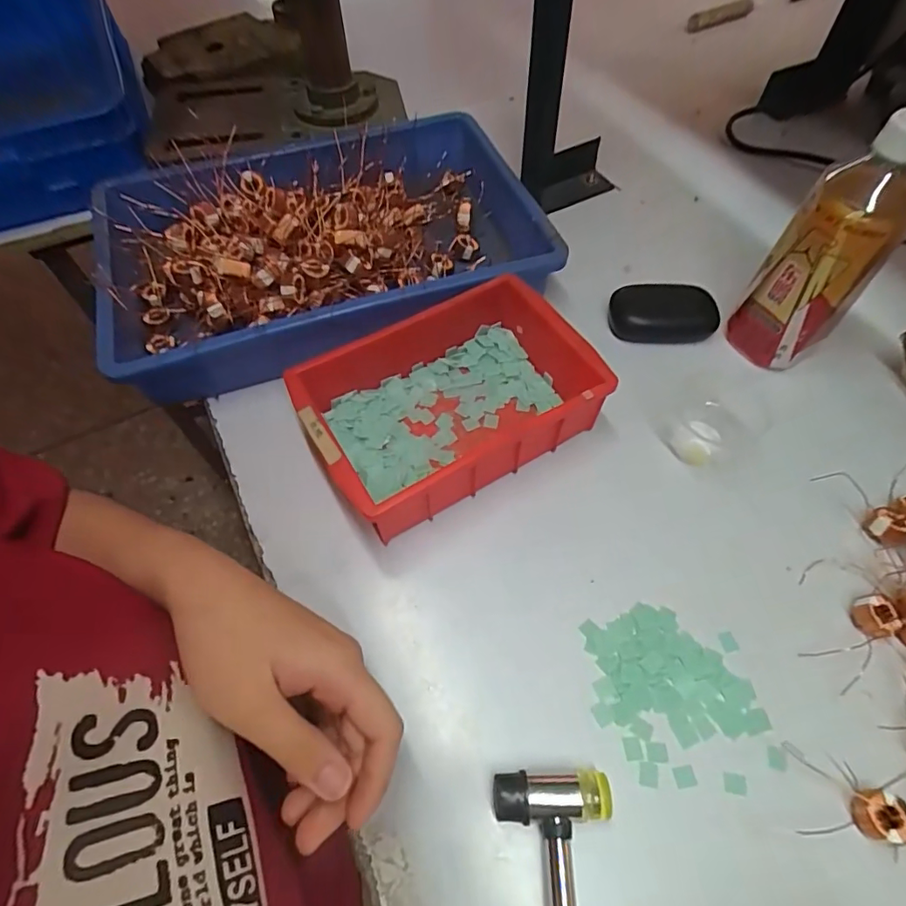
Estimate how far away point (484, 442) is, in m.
0.353
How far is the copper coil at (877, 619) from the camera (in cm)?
33.5
